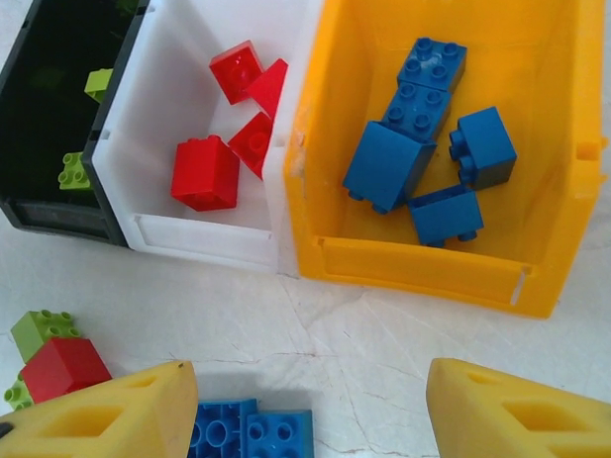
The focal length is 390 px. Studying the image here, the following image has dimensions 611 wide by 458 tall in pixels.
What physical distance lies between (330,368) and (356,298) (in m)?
0.04

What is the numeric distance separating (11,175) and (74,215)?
6.9 centimetres

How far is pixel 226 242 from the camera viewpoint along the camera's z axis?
22.1 centimetres

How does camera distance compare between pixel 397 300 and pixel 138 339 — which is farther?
pixel 138 339

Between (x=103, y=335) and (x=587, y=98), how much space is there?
12.32 inches

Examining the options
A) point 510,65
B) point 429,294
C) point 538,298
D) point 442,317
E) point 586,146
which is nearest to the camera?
point 586,146

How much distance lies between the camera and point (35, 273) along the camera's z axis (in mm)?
321

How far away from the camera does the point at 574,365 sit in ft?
0.61

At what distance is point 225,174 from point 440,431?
0.21 m

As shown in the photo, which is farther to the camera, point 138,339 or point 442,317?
point 138,339

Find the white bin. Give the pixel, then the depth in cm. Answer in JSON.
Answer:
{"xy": [204, 243], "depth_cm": 22.7}

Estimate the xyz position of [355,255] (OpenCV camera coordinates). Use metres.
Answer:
(0.024, 0.013, 0.191)

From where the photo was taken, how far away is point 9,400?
0.28 metres

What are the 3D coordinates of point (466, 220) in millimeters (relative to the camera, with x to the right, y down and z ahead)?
(78, -4, 189)

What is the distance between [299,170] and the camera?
174 millimetres

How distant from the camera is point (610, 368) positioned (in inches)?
7.08

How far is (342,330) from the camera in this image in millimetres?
225

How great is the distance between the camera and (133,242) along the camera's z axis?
24.9 cm
